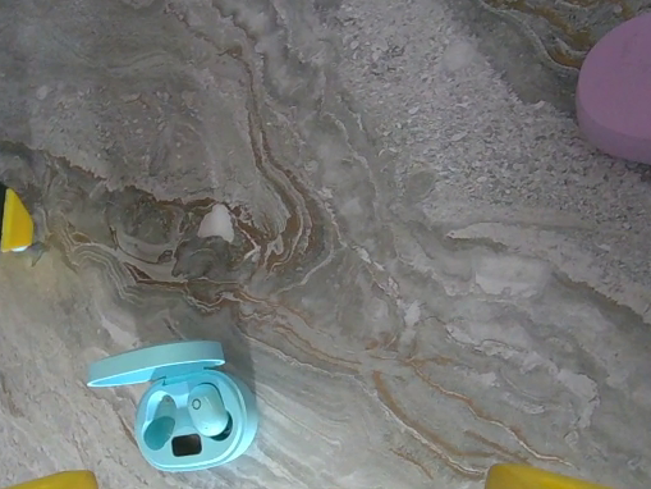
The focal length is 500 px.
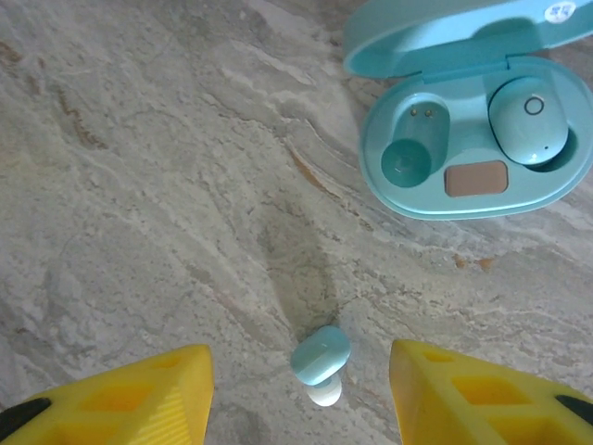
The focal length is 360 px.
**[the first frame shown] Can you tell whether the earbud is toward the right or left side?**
left

